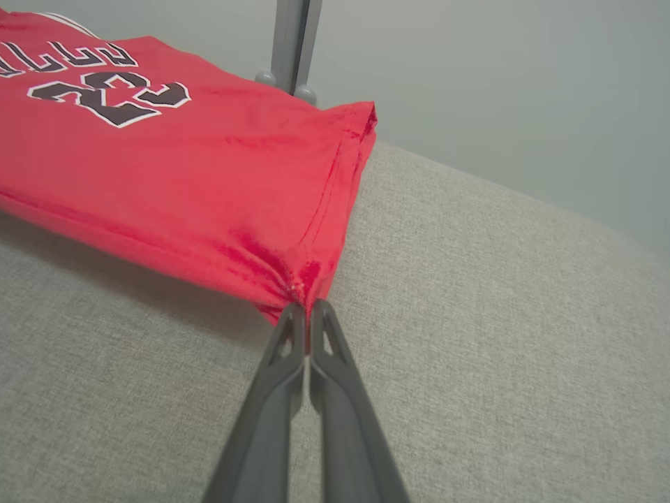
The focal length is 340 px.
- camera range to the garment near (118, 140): 0.191 meters.
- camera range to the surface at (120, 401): 0.121 meters.
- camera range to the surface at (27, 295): 0.134 meters.
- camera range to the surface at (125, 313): 0.142 meters.
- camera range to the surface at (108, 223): 0.147 meters.
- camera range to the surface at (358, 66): 0.544 meters.
